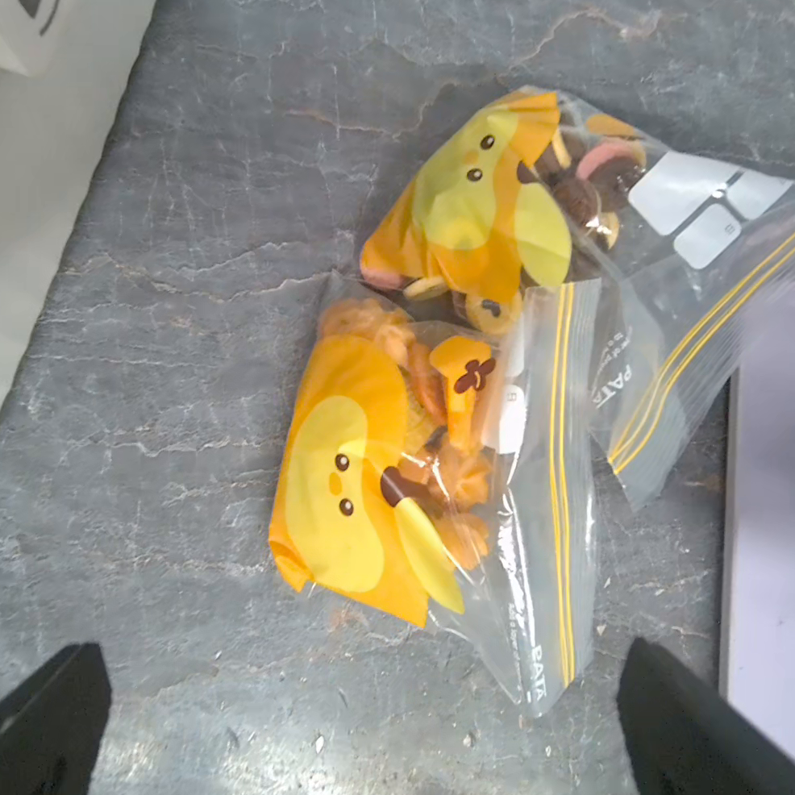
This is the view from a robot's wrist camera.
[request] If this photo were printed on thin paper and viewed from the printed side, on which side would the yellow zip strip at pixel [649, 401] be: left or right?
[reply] right
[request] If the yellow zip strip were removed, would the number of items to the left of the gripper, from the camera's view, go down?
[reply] no
